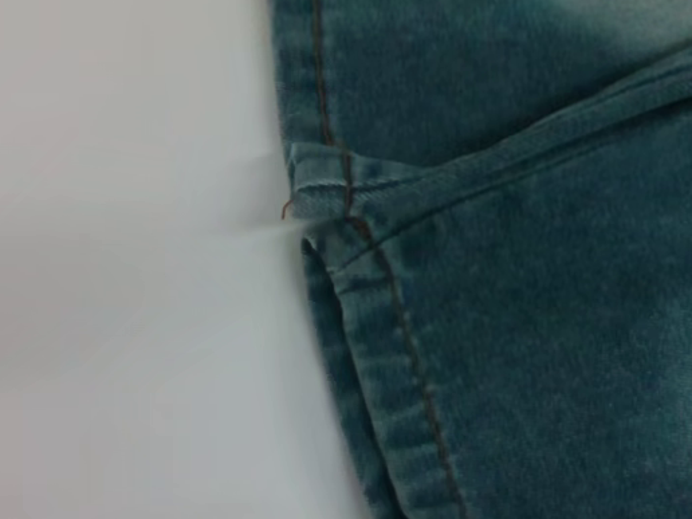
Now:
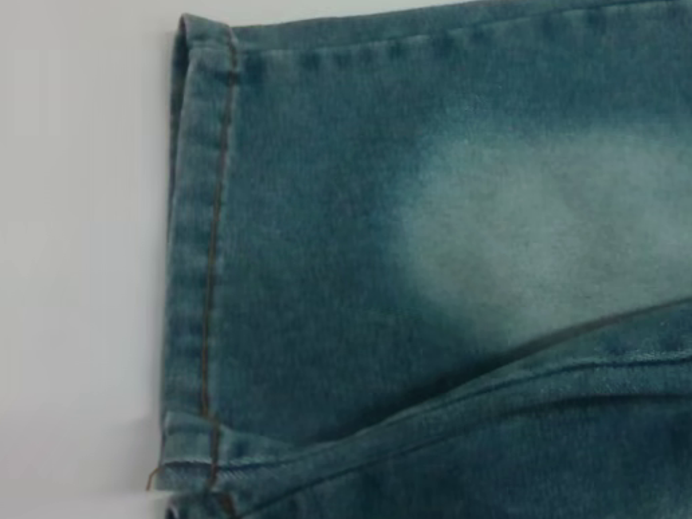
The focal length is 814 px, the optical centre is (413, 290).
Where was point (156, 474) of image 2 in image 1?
[289, 204]
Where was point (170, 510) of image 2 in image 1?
[307, 240]
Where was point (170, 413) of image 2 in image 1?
[296, 144]
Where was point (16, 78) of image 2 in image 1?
out of view
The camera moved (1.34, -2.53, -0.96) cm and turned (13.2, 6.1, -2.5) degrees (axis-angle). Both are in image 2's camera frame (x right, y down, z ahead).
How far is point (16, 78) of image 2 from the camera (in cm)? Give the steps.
Same point in image 1: out of view, so can't triangulate
Depth ~ 28.7 cm
